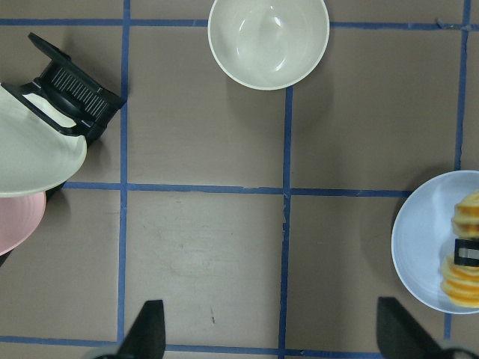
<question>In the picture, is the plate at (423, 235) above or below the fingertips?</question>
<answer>Above.</answer>
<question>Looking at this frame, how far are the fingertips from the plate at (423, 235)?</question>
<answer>About 16.7 in.</answer>
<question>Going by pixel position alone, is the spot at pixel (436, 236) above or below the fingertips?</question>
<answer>Above.</answer>
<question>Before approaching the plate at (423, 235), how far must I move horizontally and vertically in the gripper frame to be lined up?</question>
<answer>9.7 in right, then 2.4 in down.</answer>
